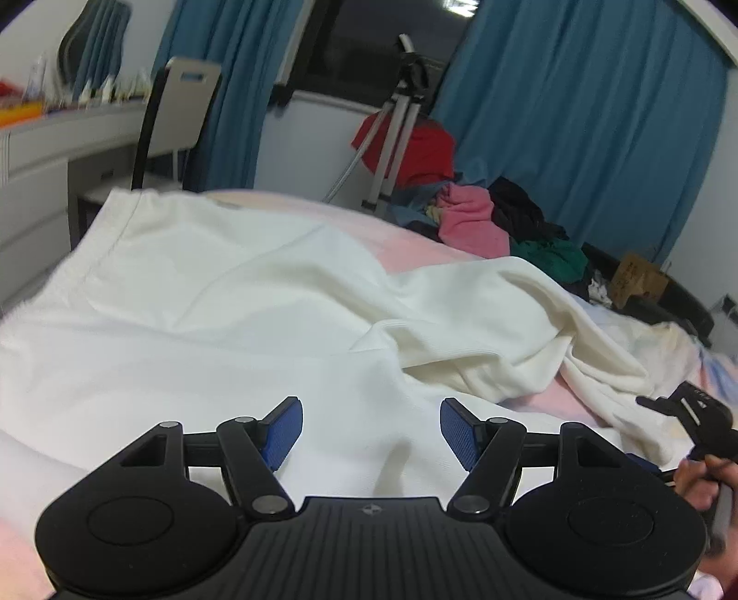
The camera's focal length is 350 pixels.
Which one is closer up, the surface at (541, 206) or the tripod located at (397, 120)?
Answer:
the tripod located at (397, 120)
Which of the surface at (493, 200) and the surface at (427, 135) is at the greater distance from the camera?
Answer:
the surface at (493, 200)
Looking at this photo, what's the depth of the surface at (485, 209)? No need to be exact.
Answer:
about 1.3 m
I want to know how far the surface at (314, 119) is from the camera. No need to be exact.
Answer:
about 1.5 m
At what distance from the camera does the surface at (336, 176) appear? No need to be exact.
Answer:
about 1.6 m
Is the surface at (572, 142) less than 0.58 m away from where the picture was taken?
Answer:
no
